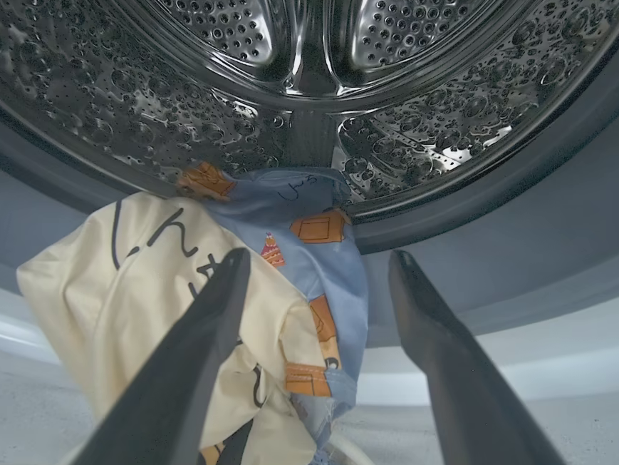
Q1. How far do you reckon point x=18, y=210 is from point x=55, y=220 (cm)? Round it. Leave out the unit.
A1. 2

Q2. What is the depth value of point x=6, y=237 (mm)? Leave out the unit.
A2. 193

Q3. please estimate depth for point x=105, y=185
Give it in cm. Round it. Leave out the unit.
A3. 24

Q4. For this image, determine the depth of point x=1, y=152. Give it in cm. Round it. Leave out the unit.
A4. 20

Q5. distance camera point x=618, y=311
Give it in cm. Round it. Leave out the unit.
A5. 14

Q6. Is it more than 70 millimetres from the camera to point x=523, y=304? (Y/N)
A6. Y.

